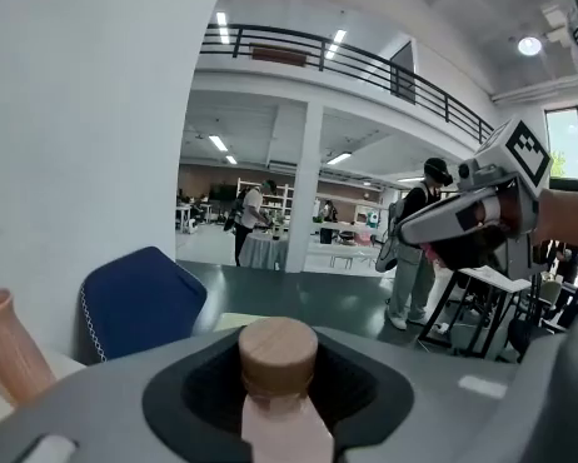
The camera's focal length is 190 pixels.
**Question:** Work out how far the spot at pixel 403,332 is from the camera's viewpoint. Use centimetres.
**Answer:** Close to 152.2 centimetres.

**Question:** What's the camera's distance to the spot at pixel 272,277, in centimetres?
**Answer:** Depth: 238.2 centimetres.

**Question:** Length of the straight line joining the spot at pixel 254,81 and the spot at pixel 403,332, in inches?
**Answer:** I get 128.0 inches.

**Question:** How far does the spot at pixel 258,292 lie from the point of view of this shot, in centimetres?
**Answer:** Approximately 194.2 centimetres.

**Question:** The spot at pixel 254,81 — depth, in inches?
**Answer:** Close to 80.1 inches.

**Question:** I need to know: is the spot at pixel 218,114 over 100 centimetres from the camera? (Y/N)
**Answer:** Y

